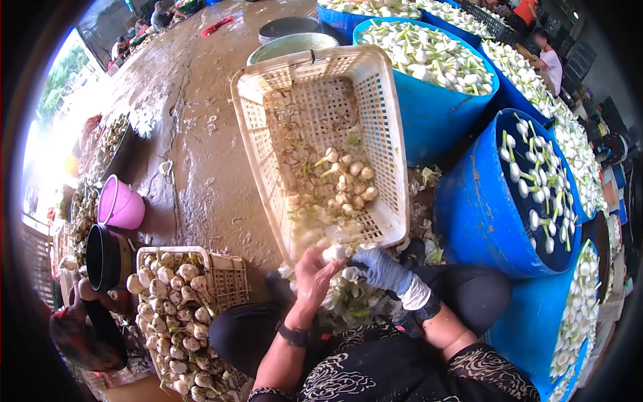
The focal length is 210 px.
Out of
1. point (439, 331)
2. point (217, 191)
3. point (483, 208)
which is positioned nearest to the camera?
point (439, 331)

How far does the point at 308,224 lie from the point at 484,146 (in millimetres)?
594

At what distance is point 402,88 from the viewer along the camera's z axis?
18.50 inches

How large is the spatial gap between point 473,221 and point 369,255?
0.373 metres

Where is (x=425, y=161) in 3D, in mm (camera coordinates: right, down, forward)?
(398, -186, 833)

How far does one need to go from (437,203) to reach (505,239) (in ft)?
1.232

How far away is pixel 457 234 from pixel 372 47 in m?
0.612

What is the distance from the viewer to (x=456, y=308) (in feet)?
1.103

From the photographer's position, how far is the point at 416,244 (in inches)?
27.32

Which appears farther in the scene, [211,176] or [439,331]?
[211,176]

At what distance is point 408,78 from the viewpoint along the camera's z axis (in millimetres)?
438

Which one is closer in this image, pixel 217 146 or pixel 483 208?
pixel 483 208

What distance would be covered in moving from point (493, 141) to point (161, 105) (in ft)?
5.892

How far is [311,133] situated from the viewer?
0.659 m

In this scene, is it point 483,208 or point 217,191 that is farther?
point 217,191

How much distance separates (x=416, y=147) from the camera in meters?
0.766

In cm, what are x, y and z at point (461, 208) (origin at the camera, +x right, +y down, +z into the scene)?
(39.6, 1.6, 55.9)

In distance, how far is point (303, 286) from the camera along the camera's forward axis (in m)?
0.328

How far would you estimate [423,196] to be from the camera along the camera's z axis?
799 millimetres

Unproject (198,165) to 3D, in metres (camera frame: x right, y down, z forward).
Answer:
(-0.658, -0.184, 0.816)

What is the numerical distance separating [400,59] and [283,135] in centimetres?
45.0

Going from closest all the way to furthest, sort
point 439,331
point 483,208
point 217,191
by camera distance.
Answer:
point 439,331 < point 483,208 < point 217,191

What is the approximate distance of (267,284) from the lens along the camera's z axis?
658 millimetres
